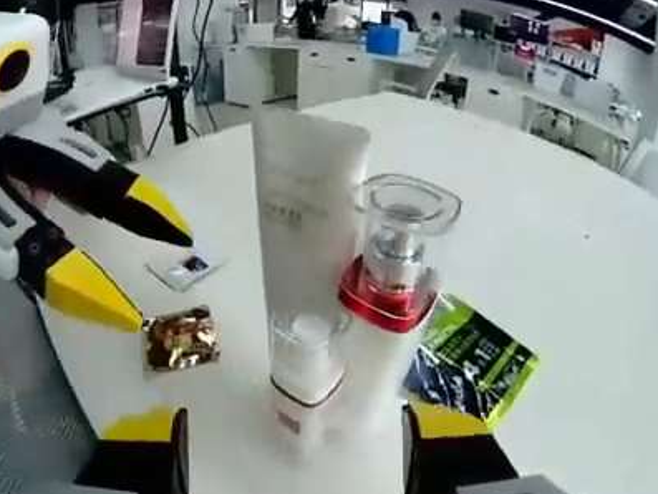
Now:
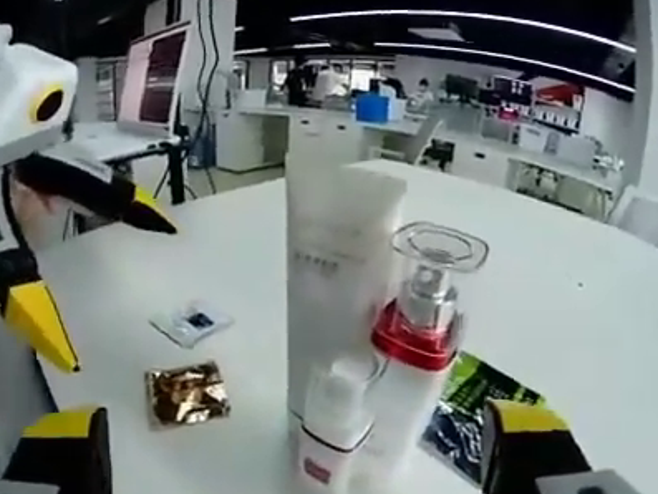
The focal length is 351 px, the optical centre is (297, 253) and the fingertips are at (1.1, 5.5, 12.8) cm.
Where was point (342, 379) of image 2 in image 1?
[302, 338]
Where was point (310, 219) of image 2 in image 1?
[276, 168]
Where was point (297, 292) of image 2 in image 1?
[268, 242]
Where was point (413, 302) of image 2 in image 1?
[378, 261]
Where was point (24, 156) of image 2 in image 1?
out of view
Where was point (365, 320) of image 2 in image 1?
[332, 275]
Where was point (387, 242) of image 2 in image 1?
[349, 196]
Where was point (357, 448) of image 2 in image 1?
[323, 403]
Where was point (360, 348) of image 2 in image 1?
[326, 305]
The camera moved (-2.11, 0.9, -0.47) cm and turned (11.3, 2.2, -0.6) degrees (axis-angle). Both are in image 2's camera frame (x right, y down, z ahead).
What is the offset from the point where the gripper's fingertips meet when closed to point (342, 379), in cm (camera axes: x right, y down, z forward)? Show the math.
In image 1: (302, 338)
Lens distortion: small
Without the rotation = (302, 338) rotated by (-11.3, -2.2, 0.6) degrees = (287, 416)
Shift in x = 287 − 342 = -55 px
Pixels from centre = 287 − 297 = -10 px
Depth = (focal length × move right − pixels from centre × move ahead) / shift = (351 × (-2.11) − (-10) × (-0.47)) / (-55) = (-740.61 − 4.7) / (-55) = -745.31 / (-55) = 13.6 cm
Right of the camera ≈ 1.8 cm
Down from the camera ≈ 5.1 cm
Offset = (right, down, depth) − fingertips = (1.8, 5.1, 13.6) − (1.1, 5.5, 12.8) = (0.7, -0.4, 0.8) cm
Would the fingertips close on that exact spot? maybe
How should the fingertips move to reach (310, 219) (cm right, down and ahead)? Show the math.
In image 1: (276, 168)
Lens distortion: small
Without the rotation = (276, 168) rotated by (-11.3, -2.2, 0.6) degrees = (264, 238)
Shift in x = 264 − 310 = -46 px
Pixels from centre = 264 − 297 = -33 px
Depth = (focal length × move right − pixels from centre × move ahead) / shift = (351 × (-2.11) − (-33) × (-0.47)) / (-46) = (-740.61 − 15.51) / (-46) = -756.12 / (-46) = 16.4 cm
Right of the camera = (x − centre x) × depth / focal length = (310 − 297) × 16.4 / 351 = 0.6 cm
Down from the camera = (y − centre y) × depth / focal length = (219 − 253) × 16.4 / 351 = -1.6 cm
Offset = (right, down, depth) − fingertips = (0.6, -1.6, 16.4) − (1.1, 5.5, 12.8) = (-0.5, -7.1, 3.6) cm
Would the fingertips close on that exact spot? no
